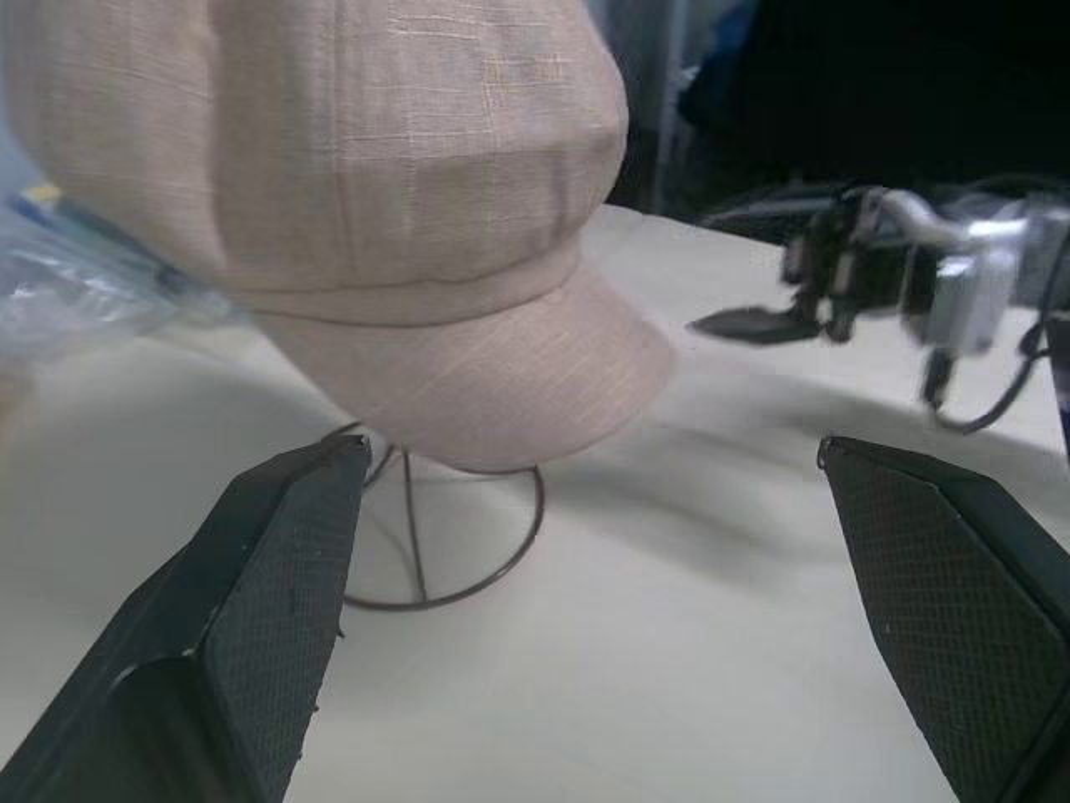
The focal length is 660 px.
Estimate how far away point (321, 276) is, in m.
0.20
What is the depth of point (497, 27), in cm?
18.1
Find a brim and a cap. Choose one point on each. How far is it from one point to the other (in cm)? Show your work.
Brim: pixel (519, 388), depth ≈ 24.0 cm
Cap: pixel (385, 171), depth ≈ 17.6 cm
Gap across the image ≈ 6.6 cm
Depth gap = 24.0 - 17.6 = 6.4 cm
Distance = √(gap across the image² + depth gap²) = √(6.6² + 6.4²) = 9.2 cm
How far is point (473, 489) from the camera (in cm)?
37.7
